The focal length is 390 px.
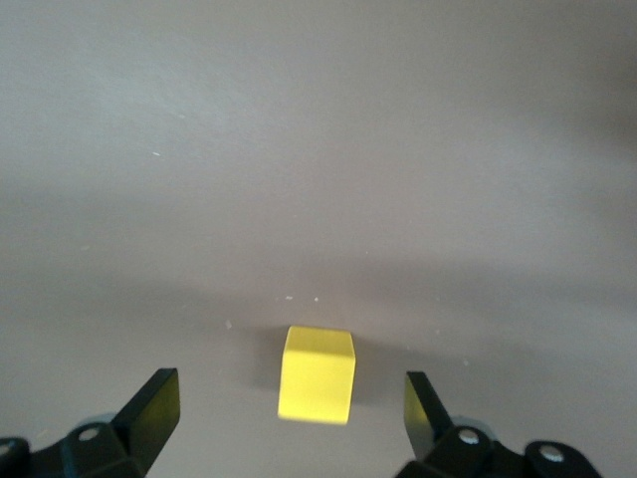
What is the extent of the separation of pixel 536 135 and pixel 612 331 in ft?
0.541

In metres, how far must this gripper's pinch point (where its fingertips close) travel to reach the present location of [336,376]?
0.110

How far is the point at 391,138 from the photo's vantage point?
28.4 cm

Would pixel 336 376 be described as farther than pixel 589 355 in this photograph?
No

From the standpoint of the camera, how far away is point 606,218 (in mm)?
287

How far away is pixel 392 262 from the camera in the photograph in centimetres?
29.7

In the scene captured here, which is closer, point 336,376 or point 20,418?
point 336,376

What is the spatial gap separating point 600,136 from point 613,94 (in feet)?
0.100

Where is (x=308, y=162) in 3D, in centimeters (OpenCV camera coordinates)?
(-1.0, -5.8, 28.8)

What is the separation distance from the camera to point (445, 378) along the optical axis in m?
0.310

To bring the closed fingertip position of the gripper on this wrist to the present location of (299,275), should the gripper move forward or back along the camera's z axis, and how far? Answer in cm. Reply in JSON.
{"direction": "forward", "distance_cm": 13.7}

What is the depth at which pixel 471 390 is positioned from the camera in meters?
0.310

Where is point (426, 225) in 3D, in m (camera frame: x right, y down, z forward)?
(0.080, -0.011, 0.292)

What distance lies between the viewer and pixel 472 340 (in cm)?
30.4

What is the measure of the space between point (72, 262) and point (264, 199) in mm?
163

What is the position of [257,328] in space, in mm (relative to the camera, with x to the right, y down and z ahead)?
(-51, 70, 309)

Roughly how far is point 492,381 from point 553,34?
26.4 centimetres

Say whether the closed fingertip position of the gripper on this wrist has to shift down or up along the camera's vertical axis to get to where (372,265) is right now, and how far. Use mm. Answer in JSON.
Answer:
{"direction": "up", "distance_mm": 41}

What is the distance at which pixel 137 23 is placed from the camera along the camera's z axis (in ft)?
0.910

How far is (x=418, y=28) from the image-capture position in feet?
0.892

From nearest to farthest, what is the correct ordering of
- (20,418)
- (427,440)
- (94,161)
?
1. (427,440)
2. (94,161)
3. (20,418)

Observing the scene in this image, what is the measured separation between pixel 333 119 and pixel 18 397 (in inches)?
13.72

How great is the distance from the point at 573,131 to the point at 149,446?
12.64 inches

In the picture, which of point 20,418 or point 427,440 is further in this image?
point 20,418

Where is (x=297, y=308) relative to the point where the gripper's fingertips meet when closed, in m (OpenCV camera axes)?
(-0.008, -0.006, 0.141)

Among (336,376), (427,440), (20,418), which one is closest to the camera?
(427,440)

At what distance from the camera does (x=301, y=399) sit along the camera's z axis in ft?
0.883
